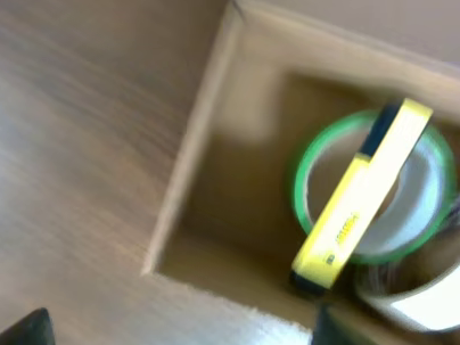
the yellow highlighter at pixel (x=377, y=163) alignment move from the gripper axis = right by 4.0 inches / up by 0.2 inches
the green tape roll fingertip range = 6.9 inches
